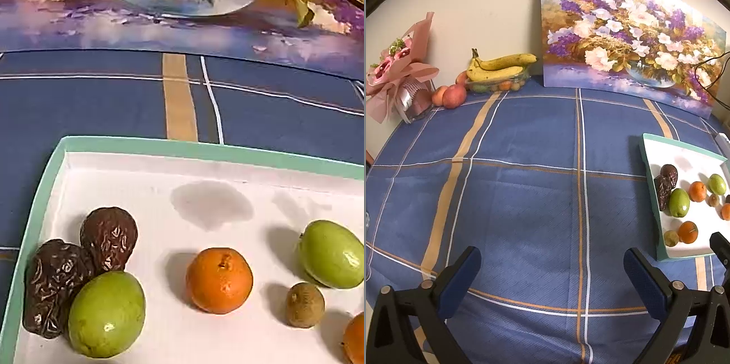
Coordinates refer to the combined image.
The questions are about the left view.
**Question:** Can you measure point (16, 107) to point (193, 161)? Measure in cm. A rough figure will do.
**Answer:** 18 cm

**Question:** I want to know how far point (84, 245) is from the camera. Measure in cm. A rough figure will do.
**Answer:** 24 cm

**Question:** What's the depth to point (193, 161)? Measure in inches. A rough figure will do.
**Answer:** 13 in

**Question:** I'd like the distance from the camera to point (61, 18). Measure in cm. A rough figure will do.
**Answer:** 46 cm

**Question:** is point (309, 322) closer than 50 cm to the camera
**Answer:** yes

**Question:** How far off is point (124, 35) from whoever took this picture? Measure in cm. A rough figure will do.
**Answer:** 48 cm

